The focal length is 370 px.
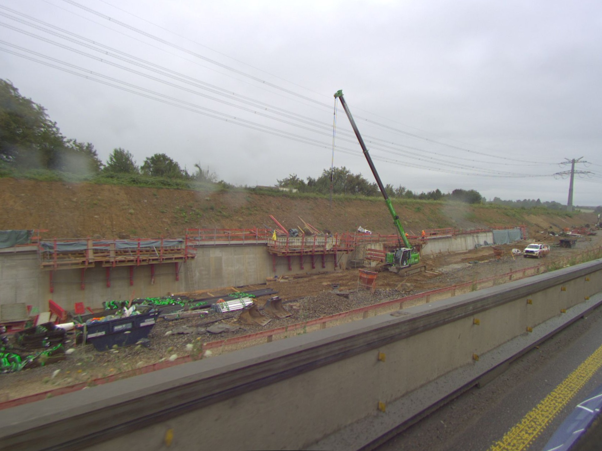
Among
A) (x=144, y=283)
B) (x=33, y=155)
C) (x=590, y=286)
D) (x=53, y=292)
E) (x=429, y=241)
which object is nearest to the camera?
(x=590, y=286)

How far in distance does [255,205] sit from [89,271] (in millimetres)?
22788

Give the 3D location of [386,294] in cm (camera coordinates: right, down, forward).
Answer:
(660, 508, 2898)

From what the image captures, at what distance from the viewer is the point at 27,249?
25.6 m

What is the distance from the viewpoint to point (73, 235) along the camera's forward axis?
100 ft

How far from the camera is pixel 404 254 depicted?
39.1 meters

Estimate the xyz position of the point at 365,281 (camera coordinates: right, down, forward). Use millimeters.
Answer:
(5038, 4171, 29217)

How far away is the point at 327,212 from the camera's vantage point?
5453 centimetres

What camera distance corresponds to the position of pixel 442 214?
76.5 metres

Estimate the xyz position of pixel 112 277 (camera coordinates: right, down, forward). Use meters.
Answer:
(-14.94, 4.02, 29.27)

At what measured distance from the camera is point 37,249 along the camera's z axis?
25.9 m

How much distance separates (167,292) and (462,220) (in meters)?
65.5

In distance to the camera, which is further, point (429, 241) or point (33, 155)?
point (429, 241)

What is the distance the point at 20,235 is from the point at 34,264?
2.16 metres

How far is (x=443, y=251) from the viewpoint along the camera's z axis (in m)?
60.9

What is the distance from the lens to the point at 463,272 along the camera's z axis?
40.4 metres

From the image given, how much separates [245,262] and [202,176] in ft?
74.5

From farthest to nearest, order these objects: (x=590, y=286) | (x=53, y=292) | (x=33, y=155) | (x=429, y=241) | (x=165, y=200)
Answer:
(x=429, y=241) > (x=33, y=155) > (x=165, y=200) > (x=53, y=292) > (x=590, y=286)

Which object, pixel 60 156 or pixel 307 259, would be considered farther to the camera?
pixel 60 156

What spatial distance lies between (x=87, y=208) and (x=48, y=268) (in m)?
10.7

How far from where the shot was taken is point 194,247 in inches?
1338

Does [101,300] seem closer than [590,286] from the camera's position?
No

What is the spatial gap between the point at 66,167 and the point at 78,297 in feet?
95.1
